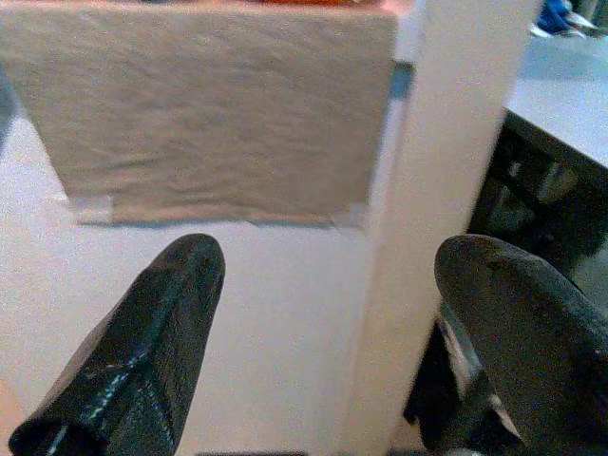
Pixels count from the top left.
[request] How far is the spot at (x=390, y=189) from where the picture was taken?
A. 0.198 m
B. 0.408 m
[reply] B
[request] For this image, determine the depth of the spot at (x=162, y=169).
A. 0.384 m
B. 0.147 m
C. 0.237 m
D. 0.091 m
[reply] A
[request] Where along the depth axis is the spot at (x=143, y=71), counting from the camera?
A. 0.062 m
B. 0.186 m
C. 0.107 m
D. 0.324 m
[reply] D
